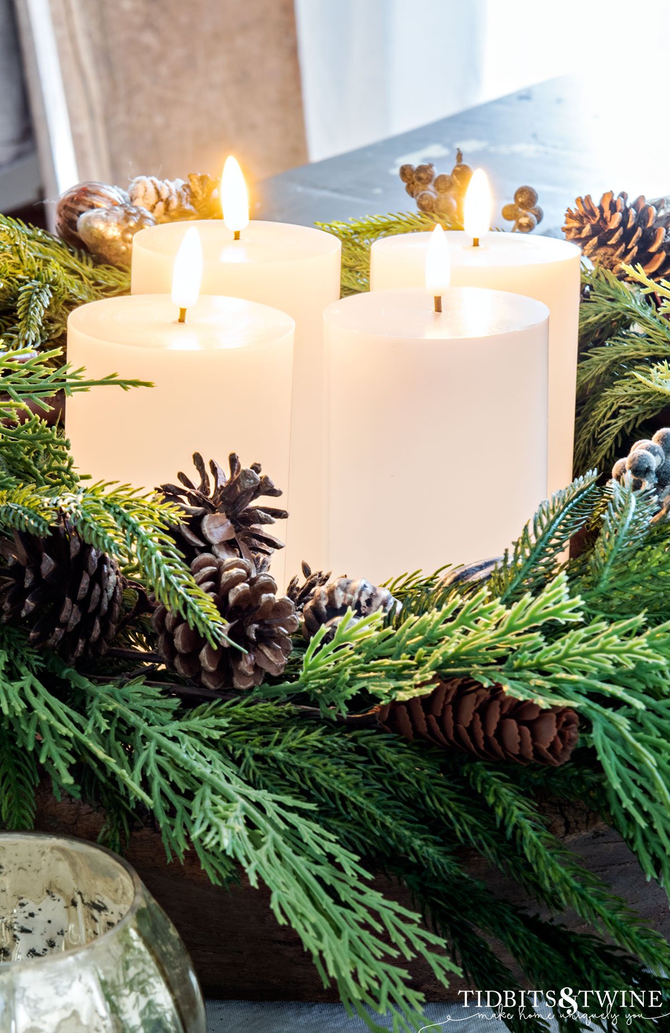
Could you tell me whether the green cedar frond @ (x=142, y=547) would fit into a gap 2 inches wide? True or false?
true
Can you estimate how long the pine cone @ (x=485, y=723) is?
2.5 inches
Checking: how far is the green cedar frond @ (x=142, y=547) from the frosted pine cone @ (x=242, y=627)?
1.9 inches
